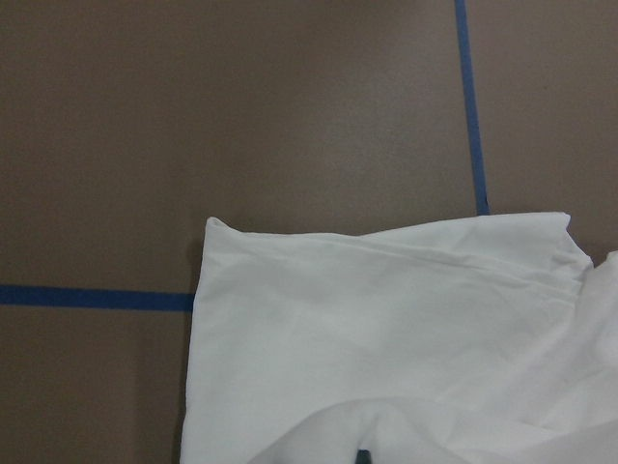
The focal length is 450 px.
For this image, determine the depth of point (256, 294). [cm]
25.4 centimetres
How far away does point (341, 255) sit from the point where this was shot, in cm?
26.8 centimetres
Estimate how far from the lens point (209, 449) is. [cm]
22.9 centimetres
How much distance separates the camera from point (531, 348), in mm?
291 millimetres
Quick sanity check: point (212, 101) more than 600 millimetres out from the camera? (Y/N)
N
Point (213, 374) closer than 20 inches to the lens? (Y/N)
Y
